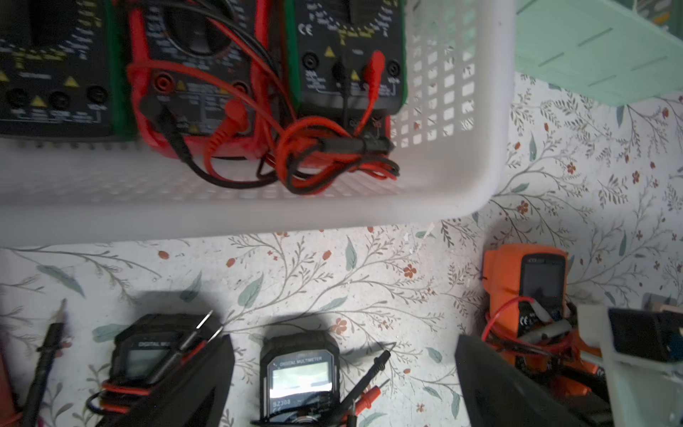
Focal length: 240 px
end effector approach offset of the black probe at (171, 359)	39 millimeters.
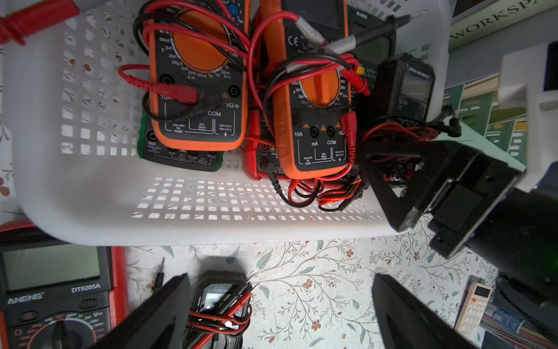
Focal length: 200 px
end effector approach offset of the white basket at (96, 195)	53 millimeters.
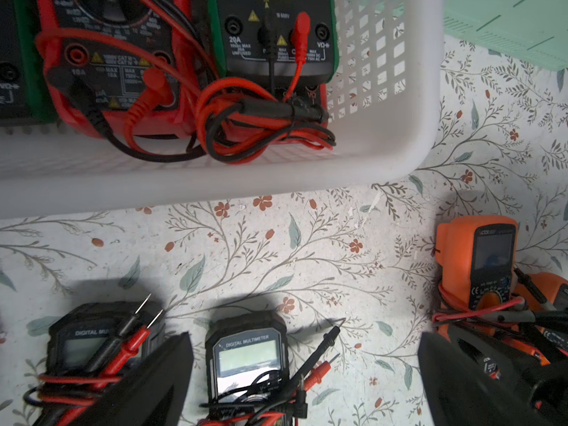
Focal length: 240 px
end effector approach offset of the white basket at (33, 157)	106 millimeters.
